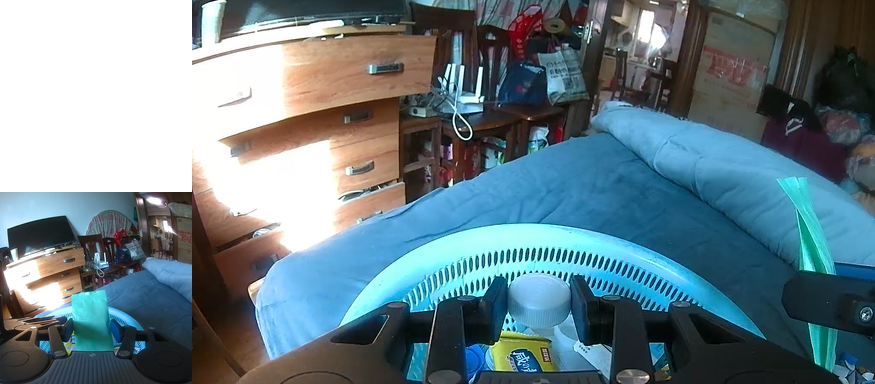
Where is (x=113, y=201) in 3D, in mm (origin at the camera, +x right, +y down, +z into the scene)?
(359, -1781, 1735)

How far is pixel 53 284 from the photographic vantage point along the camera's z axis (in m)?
1.205

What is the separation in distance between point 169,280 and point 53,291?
1173 mm

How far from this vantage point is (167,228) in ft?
6.689

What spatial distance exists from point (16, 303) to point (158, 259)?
162.3 centimetres

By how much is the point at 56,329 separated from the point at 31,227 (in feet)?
5.210

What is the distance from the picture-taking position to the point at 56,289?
4.082 feet

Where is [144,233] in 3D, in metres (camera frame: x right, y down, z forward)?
(1.024, -1.150, 1.962)

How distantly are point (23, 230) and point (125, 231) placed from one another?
1.895 metres

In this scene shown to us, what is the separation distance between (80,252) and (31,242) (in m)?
0.670

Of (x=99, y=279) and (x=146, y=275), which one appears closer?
(x=146, y=275)

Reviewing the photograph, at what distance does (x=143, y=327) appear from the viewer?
0.439 meters

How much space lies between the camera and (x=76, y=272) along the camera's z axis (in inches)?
52.23

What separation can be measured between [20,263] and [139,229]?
2.119m

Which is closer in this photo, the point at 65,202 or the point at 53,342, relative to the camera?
the point at 53,342

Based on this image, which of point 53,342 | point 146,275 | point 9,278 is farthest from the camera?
point 146,275

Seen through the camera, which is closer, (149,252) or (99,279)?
(99,279)

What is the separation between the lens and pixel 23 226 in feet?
3.541

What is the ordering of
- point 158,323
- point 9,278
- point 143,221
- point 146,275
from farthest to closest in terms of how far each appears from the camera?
1. point 143,221
2. point 146,275
3. point 9,278
4. point 158,323

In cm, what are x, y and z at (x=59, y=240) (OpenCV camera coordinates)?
(-46.8, -62.1, 130.1)

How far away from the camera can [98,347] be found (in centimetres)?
11.4

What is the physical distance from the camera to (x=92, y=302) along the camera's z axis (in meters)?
0.130

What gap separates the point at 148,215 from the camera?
7.203ft
